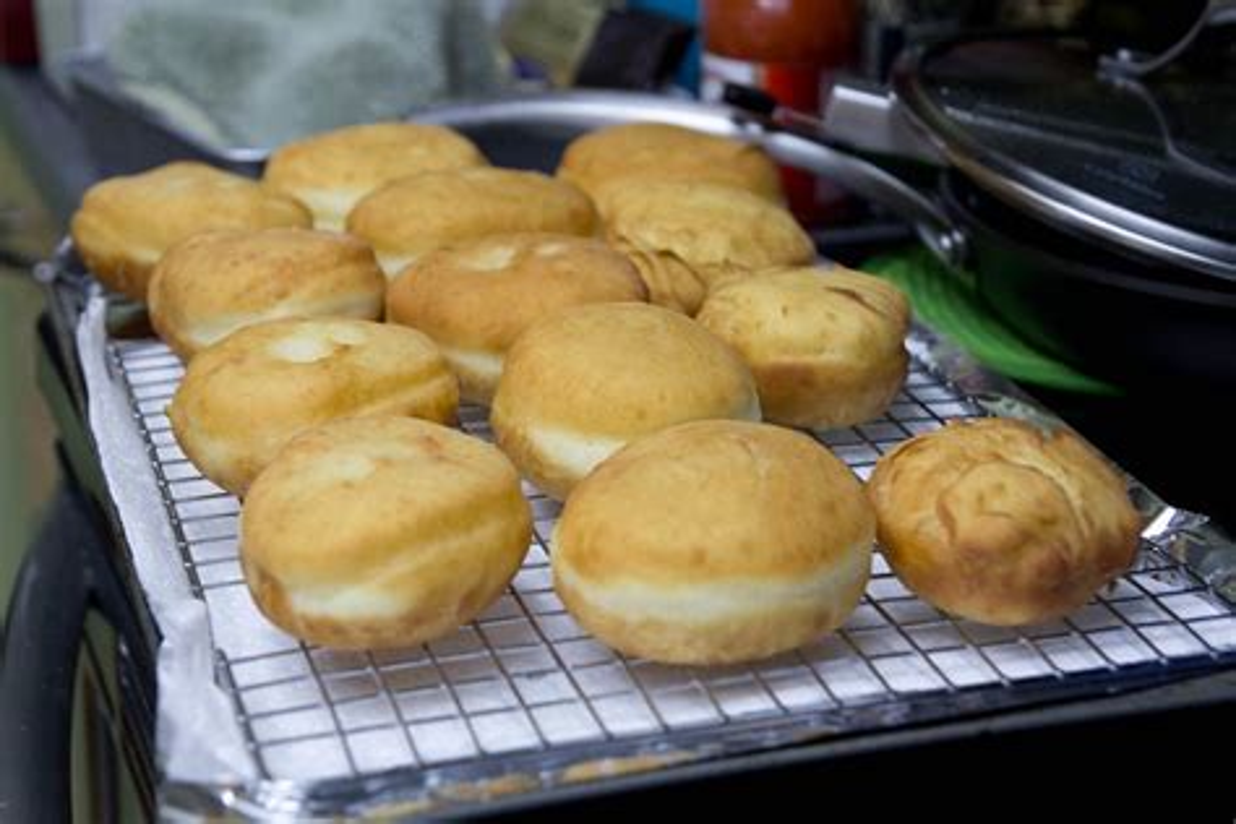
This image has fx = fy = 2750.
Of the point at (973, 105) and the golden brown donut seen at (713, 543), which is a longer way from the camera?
The point at (973, 105)
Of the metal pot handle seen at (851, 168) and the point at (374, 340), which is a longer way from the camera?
The metal pot handle seen at (851, 168)
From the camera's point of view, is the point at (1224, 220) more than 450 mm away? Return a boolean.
True
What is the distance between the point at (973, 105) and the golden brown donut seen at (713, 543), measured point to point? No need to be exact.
271 mm
